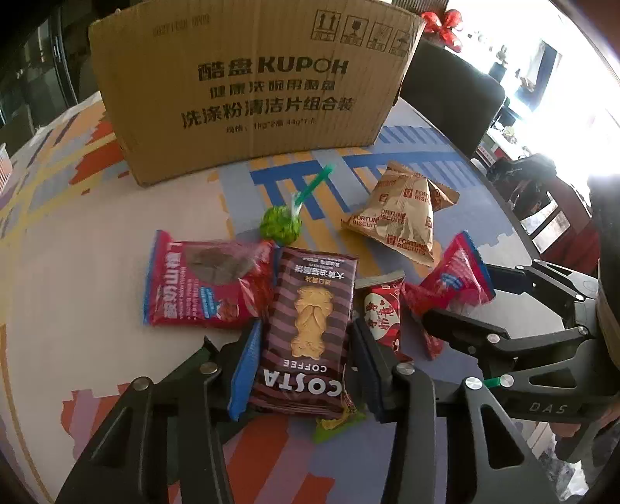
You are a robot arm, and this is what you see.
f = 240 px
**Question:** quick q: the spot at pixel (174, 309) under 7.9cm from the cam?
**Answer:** No.

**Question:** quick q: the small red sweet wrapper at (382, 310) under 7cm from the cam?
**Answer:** No.

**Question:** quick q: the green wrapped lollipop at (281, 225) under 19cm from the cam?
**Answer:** Yes.

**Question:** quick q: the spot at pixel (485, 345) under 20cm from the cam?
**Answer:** Yes.

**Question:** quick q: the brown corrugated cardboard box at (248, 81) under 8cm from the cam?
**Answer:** No.

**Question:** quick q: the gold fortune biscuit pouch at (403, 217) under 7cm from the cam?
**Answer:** No.

